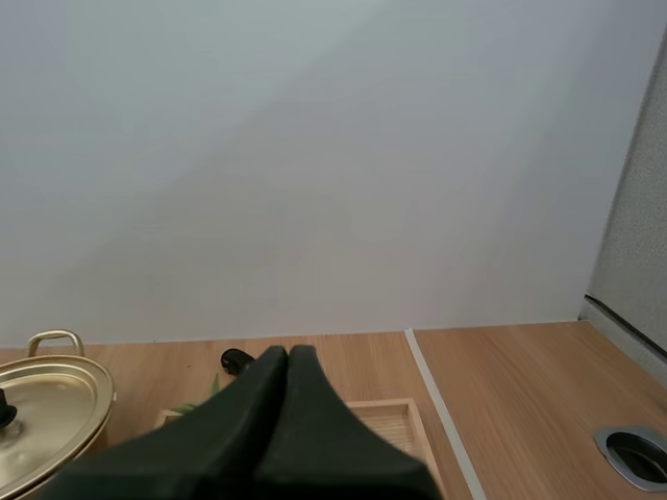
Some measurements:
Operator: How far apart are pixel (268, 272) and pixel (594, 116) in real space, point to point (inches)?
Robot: 17.1
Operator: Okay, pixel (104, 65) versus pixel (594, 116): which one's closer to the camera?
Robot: pixel (104, 65)
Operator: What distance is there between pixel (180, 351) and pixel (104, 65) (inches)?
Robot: 13.6
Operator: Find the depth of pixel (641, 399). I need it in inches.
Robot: 17.7
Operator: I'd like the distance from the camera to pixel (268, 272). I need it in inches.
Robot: 20.5
